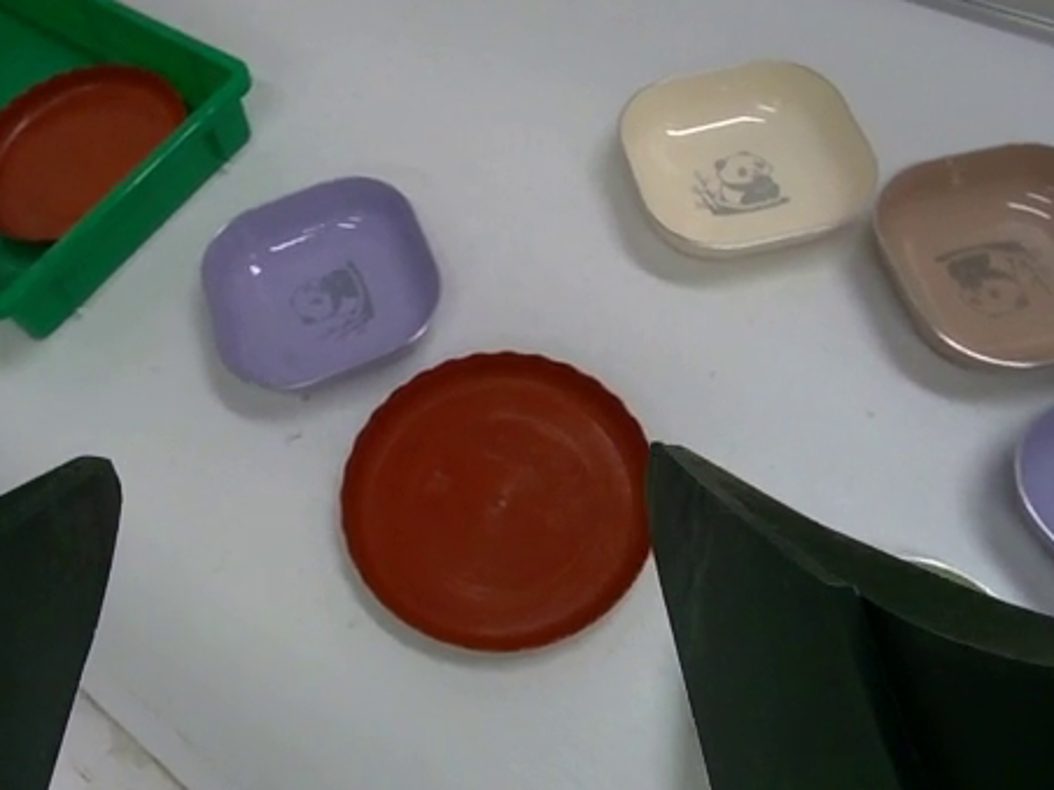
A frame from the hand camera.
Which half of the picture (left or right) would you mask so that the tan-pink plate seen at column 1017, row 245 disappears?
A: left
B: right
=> B
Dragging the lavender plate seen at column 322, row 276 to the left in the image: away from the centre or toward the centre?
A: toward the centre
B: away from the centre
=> B
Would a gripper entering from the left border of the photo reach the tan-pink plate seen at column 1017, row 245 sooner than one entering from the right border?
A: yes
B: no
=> B
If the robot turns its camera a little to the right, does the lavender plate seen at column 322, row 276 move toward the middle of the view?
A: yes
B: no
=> B
